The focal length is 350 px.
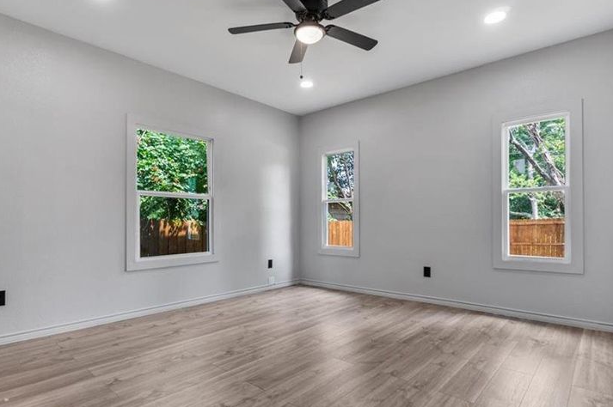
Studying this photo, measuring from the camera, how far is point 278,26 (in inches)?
103

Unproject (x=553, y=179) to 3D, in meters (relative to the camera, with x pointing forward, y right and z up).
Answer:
(3.52, 2.47, 0.24)

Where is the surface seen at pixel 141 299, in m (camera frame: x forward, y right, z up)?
(3.66, -1.76, -1.02)

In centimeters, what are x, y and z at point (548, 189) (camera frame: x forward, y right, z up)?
(350, 241, 14)

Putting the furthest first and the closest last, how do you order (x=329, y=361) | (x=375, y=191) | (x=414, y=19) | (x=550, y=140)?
(x=375, y=191) > (x=550, y=140) > (x=414, y=19) > (x=329, y=361)

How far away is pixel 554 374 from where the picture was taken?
2.29m

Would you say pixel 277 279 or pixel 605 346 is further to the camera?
pixel 277 279

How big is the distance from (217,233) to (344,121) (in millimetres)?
2448

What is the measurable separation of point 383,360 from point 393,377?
10.8 inches

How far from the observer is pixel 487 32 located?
10.6 feet

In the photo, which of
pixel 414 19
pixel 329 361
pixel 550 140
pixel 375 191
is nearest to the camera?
pixel 329 361

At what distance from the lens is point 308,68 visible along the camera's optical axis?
12.9 ft

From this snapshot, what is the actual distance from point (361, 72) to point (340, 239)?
7.79ft

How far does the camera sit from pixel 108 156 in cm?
347

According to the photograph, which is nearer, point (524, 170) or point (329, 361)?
point (329, 361)

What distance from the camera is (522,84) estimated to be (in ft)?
12.0

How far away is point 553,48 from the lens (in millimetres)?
3482

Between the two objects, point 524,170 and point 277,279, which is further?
point 277,279

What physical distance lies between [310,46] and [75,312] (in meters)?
3.39

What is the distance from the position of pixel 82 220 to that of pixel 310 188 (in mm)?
3167

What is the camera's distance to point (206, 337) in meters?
3.00

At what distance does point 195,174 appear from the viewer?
4.33 m

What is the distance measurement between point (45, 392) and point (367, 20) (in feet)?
11.6
